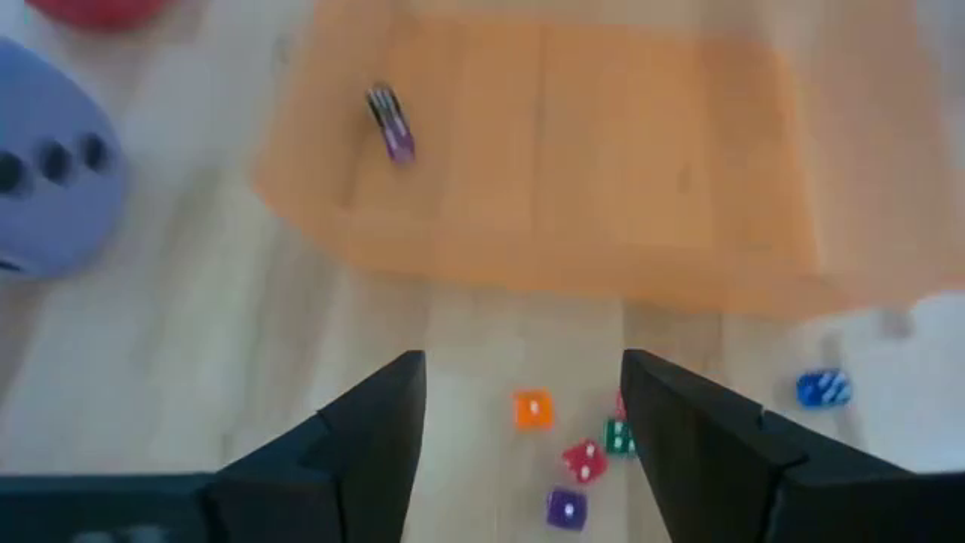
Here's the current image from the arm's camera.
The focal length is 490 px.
1. How big is the sideways gap from the hand to the orange die located at (534, 400), and which way?
About 0.9 cm right, I think.
2. left or right to line up w/ the teal cube located at (618, 450)?
Pretty sure it's right.
3. how far do my fingers have to go to hit the purple soft cube located at (567, 507), each way
2.1 cm right, 8.9 cm down and 4.7 cm forward to reach the purple soft cube located at (567, 507).
4. Please state the horizontal and vertical adjustment that aligns the gripper's axis with the small dice located at (822, 385).
It needs 13.0 cm right and 5.6 cm down.
